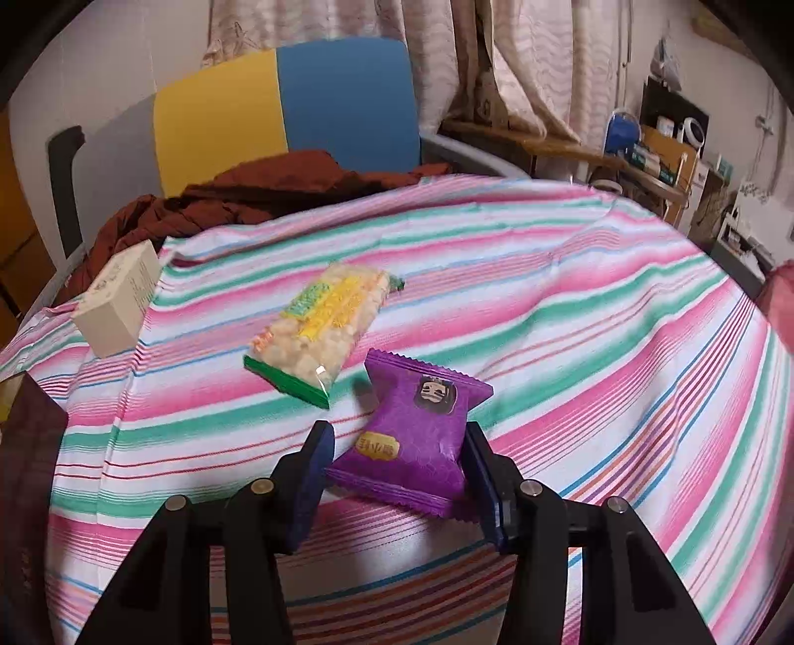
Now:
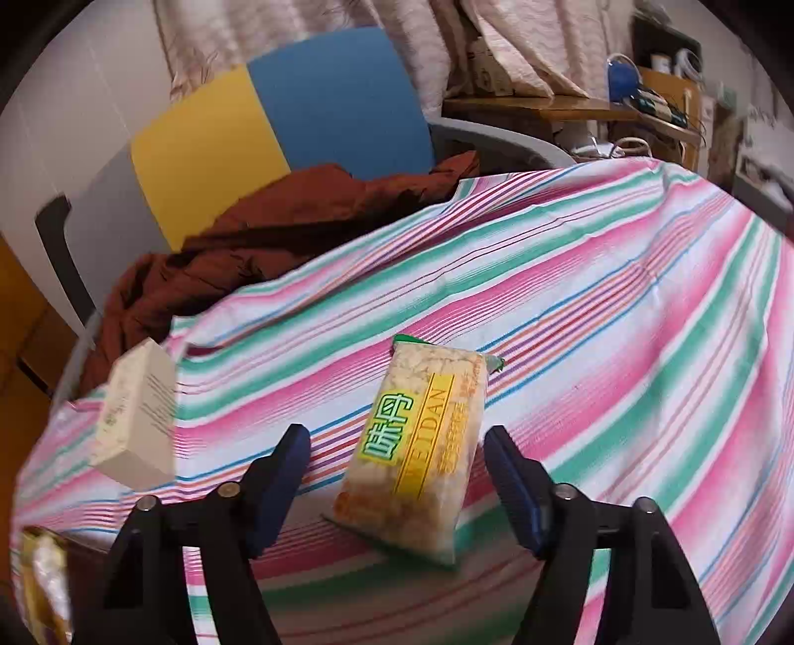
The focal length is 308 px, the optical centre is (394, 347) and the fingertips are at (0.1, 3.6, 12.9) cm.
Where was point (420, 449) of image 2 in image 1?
[324, 312]
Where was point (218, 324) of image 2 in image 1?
[203, 242]
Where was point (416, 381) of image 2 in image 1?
[335, 278]
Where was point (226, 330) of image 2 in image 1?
[209, 248]
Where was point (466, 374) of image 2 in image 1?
[370, 279]
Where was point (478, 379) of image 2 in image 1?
[378, 283]
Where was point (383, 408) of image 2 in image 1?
[307, 291]
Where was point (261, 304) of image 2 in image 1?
[240, 235]
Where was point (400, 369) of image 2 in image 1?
[326, 273]
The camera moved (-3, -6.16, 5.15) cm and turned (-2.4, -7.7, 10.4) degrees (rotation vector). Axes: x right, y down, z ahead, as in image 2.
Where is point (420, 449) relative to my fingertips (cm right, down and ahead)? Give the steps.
In image 1: (324, 312)
Lens distortion: small
Corrected for the turn = (324, 312) rotated by (2.4, 7.7, -10.4) degrees = (360, 309)
Parallax in y = 309 - 449 = -140 px
Pixels from centre = 309 - 347 = -38 px
Depth = (focal length * move down - pixels from centre * move ahead) / parallax = (308 * (-6.16) - (-38) * 5.15) / (-140) = (-1897.28 - (-195.7)) / (-140) = -1701.58 / (-140) = 12.2 cm
Right of the camera: about 1.0 cm
Down from the camera: about 4.2 cm
From the fingertips = (right, down, depth) - fingertips = (1.0, 4.2, 12.2) - (0.1, 3.6, 12.9) = (0.9, 0.6, -0.7) cm
Between the fingers? yes
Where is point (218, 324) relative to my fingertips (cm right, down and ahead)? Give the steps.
In image 1: (203, 242)
Lens distortion: too large to triangulate
Depth: about 21.3 cm
Right of the camera: about -13.9 cm
Down from the camera: about -1.8 cm
From the fingertips = (right, down, depth) - fingertips = (-13.9, -1.8, 21.3) - (0.1, 3.6, 12.9) = (-14.0, -5.4, 8.4) cm
Between the fingers? no
